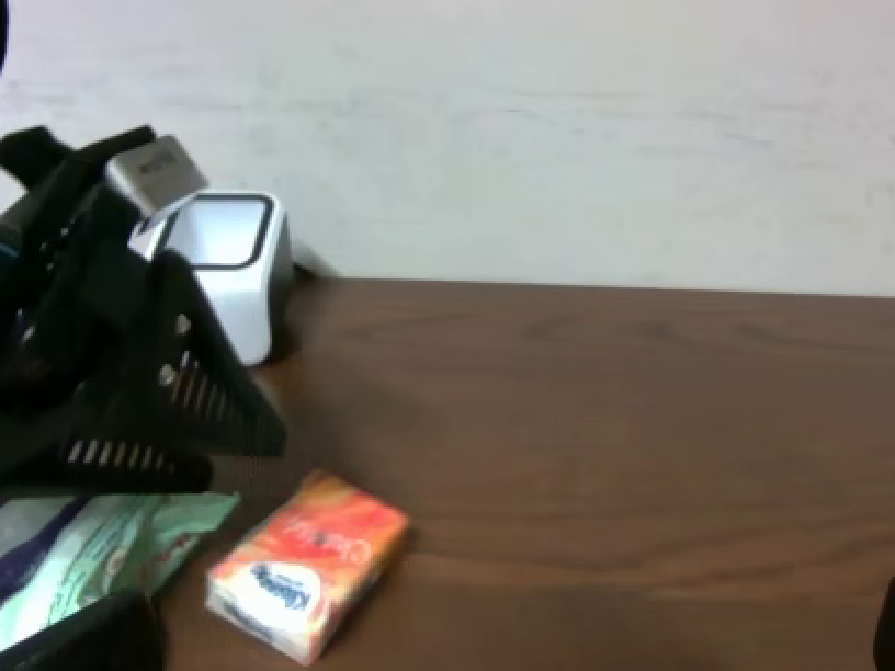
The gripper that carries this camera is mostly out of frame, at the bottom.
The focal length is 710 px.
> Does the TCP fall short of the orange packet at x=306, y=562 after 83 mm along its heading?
yes
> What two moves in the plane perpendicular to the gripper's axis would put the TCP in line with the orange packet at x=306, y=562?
0.084 m left, 0.114 m down
